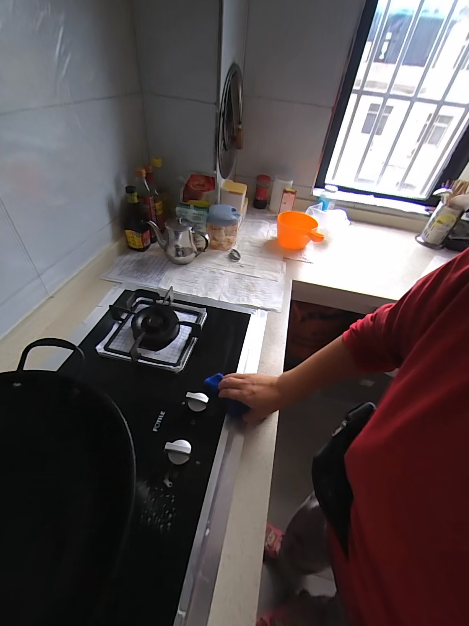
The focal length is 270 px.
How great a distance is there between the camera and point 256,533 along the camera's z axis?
1.370 feet

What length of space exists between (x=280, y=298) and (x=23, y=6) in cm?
80.2

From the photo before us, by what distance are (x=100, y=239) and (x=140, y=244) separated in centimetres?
12.3

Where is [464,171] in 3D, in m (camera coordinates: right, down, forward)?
(1.094, -0.671, 1.282)

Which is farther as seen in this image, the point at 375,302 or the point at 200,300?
the point at 375,302

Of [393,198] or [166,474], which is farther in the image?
[393,198]

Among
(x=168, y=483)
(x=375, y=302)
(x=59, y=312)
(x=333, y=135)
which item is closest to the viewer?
(x=168, y=483)

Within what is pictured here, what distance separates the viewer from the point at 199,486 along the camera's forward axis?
45.3 cm

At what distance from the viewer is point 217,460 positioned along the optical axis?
1.588ft

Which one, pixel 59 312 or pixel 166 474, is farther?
pixel 59 312

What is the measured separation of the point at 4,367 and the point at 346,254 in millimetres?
1182

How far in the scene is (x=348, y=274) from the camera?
1.108 meters

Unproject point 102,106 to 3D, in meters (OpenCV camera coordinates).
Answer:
(-0.339, -0.528, 0.690)

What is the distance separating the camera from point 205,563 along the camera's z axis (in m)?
0.387

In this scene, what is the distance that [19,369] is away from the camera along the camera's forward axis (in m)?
0.391

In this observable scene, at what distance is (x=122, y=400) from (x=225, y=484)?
0.245m

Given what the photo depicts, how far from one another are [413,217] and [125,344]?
4.514 feet

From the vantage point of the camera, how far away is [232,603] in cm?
36.0

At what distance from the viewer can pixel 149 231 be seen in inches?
36.71

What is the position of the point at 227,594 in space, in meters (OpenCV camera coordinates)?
(-0.009, 0.383, 0.367)

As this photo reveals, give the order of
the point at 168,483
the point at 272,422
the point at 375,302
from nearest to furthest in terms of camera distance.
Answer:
the point at 168,483 < the point at 272,422 < the point at 375,302

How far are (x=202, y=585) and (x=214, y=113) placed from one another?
1128 mm

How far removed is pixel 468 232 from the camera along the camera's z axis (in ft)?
3.937
